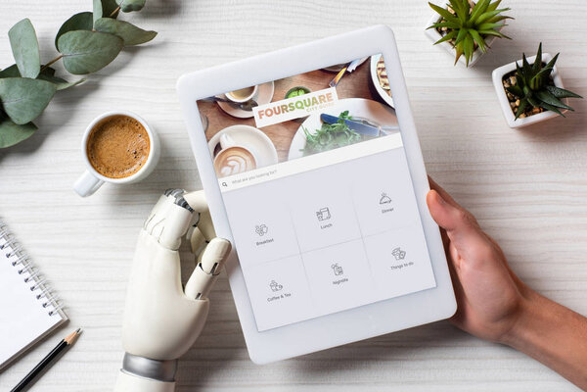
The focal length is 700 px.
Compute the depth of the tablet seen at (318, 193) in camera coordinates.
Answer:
Approx. 555mm.
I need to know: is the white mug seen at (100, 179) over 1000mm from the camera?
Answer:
No.
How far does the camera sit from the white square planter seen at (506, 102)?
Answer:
Approx. 619mm.
